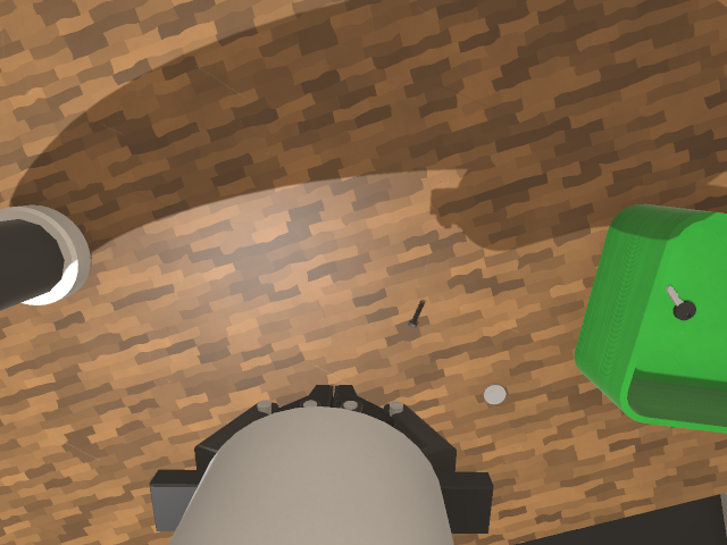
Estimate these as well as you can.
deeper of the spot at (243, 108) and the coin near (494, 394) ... the coin near (494, 394)
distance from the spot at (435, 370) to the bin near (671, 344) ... 0.226 metres
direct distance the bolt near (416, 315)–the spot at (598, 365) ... 0.163 metres
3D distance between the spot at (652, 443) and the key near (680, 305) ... 0.151 metres
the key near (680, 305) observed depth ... 0.377 metres
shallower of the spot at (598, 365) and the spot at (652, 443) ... the spot at (598, 365)
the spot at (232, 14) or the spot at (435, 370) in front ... the spot at (232, 14)
